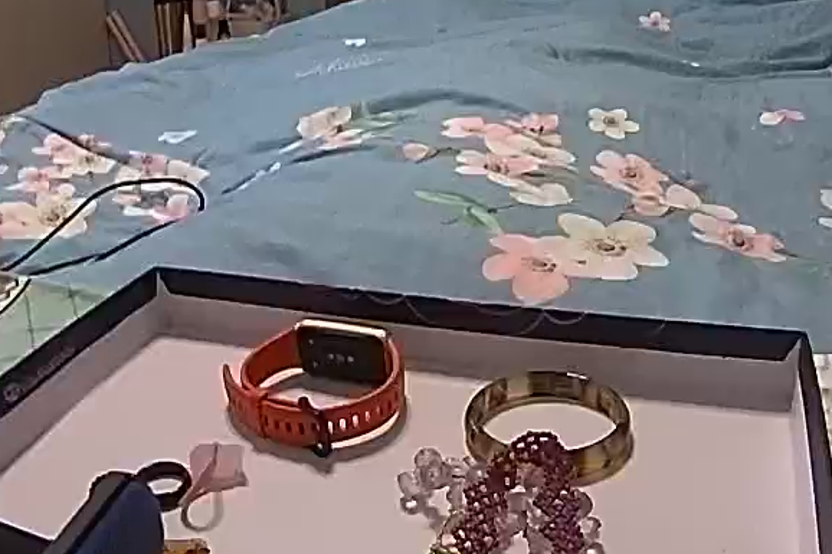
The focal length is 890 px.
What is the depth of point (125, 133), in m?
1.123
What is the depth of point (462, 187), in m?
0.715
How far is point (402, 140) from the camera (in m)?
0.833
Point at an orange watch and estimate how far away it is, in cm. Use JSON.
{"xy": [321, 351], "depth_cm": 35.9}
